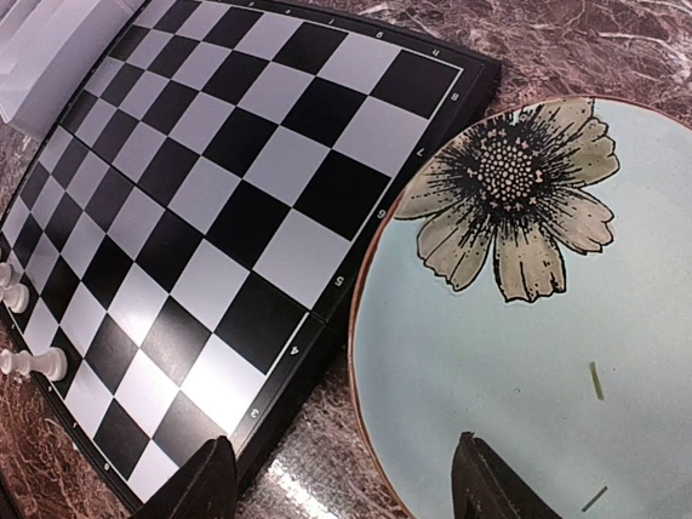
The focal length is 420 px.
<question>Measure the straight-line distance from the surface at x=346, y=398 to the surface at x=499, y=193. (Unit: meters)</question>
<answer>0.106 meters</answer>
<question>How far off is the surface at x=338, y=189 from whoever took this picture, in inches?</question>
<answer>6.8 inches</answer>
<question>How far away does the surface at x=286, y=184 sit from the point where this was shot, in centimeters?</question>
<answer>18.1 centimeters</answer>
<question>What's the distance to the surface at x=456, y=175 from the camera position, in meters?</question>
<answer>0.159 meters</answer>
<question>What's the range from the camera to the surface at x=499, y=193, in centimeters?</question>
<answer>15.9 centimeters</answer>
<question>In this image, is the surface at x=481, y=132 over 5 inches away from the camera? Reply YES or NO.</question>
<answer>YES</answer>
